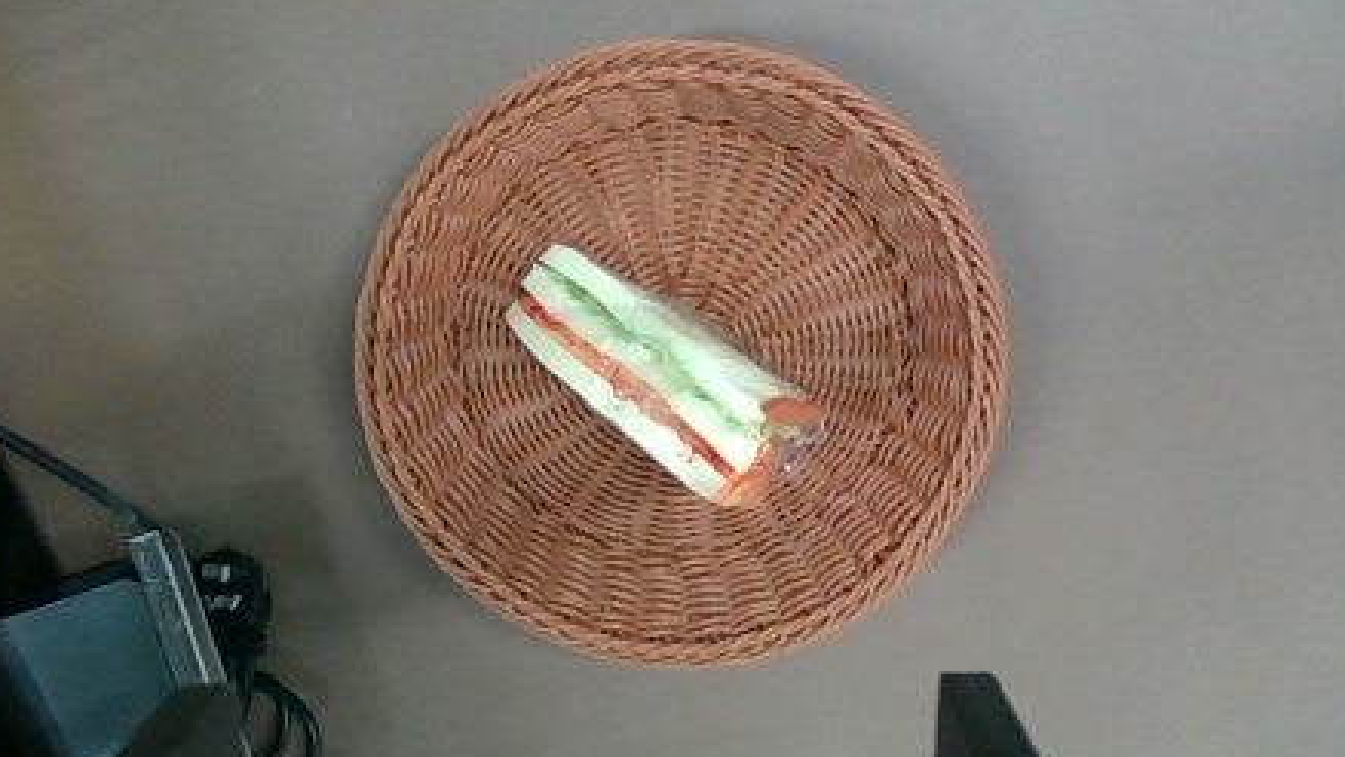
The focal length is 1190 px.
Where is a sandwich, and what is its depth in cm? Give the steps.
Location: (660, 375)
Endpoints: (619, 430), (697, 320)
Span in pixels = sqrt((697 - 619)**2 + (430 - 320)**2) = 135 px
Physical span ~ 5.7 cm
Depth = focal length * physical span / span in pixels = 1190 * 5.7 / 135 = 50.2 cm
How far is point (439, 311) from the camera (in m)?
0.554
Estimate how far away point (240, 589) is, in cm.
58.0
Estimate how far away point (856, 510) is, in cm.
58.7
